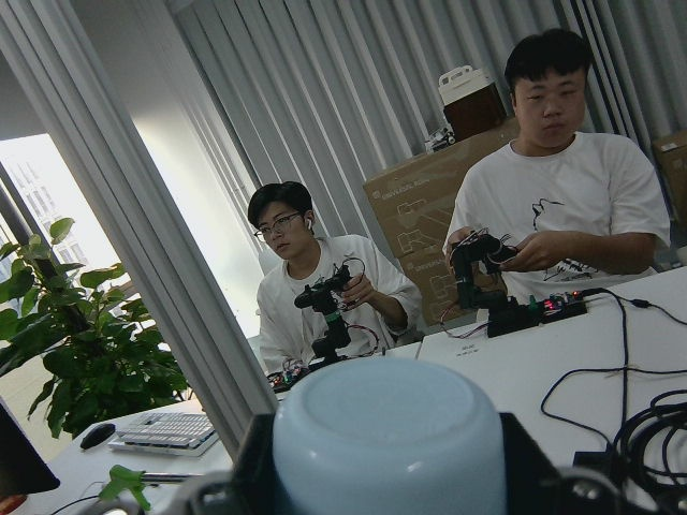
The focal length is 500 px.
true distance the surface at [544, 50] to the surface at [305, 252]: 0.87 meters
the surface at [373, 112] to the surface at [370, 62] straight line: 0.30 meters
distance from camera to the surface at [373, 112]: 3.22 meters
depth of the surface at [133, 483]: 0.94 meters
more distant: the surface at [552, 406] or the surface at [370, 62]: the surface at [370, 62]
distance from the surface at [133, 483] to the surface at [552, 406]: 0.77 meters
the surface at [305, 252] or the surface at [386, 85] nearer camera: the surface at [305, 252]
